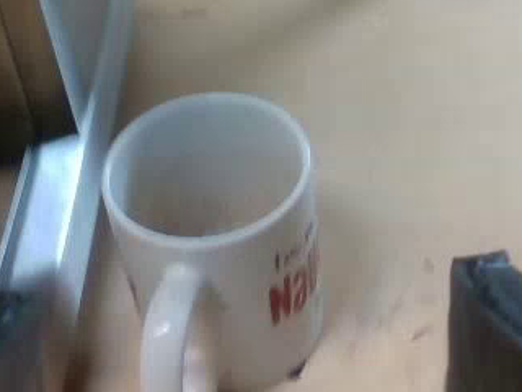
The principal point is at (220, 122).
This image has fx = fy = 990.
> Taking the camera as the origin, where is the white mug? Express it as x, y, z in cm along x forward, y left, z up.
(42.8, 0.5, -2.7)
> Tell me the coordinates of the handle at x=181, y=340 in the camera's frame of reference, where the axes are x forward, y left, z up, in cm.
(34.0, 1.3, -7.4)
